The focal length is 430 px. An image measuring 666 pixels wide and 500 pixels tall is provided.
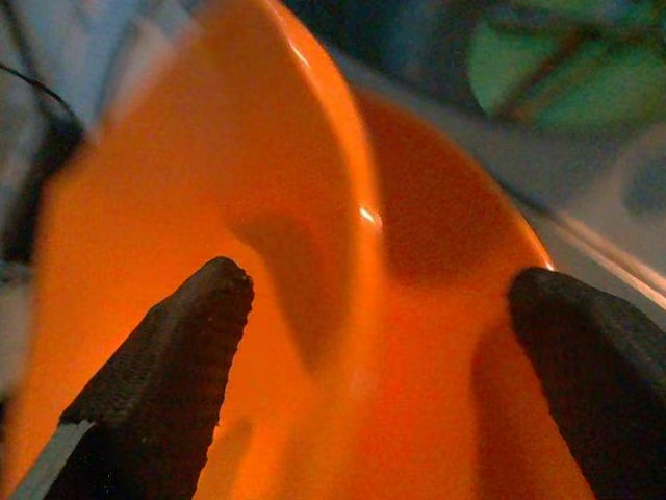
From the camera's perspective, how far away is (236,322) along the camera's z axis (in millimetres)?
94

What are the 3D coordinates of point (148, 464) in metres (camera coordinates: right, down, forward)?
(-0.028, 0.031, 0.062)

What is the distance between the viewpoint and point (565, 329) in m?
0.08

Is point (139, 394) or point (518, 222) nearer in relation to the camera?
point (139, 394)

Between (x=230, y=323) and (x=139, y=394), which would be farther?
(x=230, y=323)

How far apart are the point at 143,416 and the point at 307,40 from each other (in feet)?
0.26

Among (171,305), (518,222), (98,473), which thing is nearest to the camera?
(98,473)

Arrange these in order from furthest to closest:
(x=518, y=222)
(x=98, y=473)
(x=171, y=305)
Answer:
(x=518, y=222), (x=171, y=305), (x=98, y=473)

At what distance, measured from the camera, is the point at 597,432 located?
0.233ft

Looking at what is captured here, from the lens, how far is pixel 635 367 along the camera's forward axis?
0.208 ft

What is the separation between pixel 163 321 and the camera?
0.07 m

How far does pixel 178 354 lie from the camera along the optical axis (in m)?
0.07

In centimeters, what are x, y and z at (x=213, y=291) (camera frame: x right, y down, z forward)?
(-2.4, 0.7, 8.3)

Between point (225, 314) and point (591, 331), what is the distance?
0.07 metres

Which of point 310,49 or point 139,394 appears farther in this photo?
point 310,49

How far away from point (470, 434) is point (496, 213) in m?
0.06

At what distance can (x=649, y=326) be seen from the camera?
2.71 inches

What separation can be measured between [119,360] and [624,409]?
80mm

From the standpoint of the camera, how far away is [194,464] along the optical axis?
0.237 ft

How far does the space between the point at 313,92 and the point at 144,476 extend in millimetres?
73

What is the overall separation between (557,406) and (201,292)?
0.07m

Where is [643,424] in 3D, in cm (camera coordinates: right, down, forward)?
(4.5, 2.5, 6.1)

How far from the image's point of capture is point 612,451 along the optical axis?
2.65 inches
